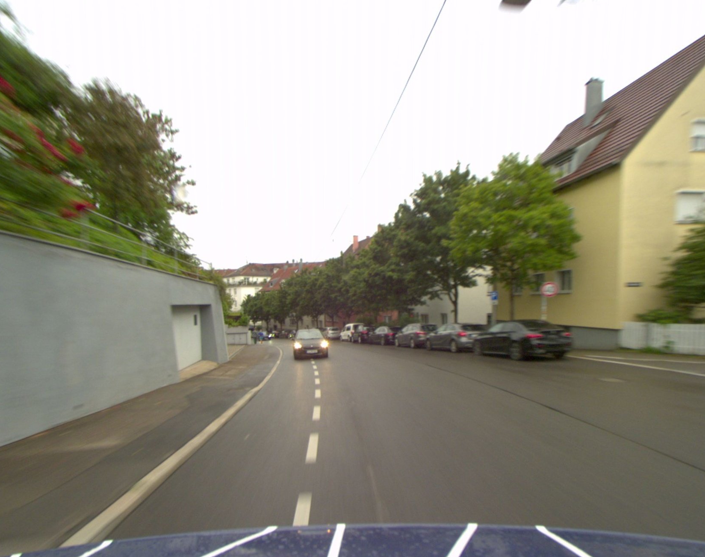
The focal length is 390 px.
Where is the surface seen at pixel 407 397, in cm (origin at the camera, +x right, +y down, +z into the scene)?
(118, 258, 819)

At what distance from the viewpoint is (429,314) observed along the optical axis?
35797 millimetres

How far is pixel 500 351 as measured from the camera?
47.0 feet

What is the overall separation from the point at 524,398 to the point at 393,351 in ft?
25.7

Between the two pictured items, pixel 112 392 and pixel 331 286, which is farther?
pixel 331 286

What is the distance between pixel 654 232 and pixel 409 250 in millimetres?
11041

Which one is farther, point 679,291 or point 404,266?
point 404,266

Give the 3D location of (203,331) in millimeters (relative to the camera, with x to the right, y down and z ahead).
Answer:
(-5949, 2123, 15182)

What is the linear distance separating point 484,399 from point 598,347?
12200 mm

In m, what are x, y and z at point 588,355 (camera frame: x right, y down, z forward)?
(9.20, 3.07, 15.22)

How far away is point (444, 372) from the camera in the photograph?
11.6 m

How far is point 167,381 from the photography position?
9.70m

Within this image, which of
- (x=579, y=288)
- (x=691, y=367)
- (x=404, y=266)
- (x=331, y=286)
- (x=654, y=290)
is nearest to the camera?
(x=691, y=367)

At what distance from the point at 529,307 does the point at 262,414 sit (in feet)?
60.5

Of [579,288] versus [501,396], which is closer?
[501,396]

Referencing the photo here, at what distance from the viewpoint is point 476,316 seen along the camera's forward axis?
31.9 meters

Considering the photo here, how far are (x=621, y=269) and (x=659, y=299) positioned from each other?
82.8 inches

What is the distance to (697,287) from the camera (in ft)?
43.2

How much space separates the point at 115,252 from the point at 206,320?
22.8 ft

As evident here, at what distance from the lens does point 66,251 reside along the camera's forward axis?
718 centimetres

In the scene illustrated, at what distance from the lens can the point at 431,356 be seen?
687 inches

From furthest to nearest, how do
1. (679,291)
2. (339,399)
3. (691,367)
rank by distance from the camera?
1. (679,291)
2. (691,367)
3. (339,399)

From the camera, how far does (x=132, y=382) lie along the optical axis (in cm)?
782
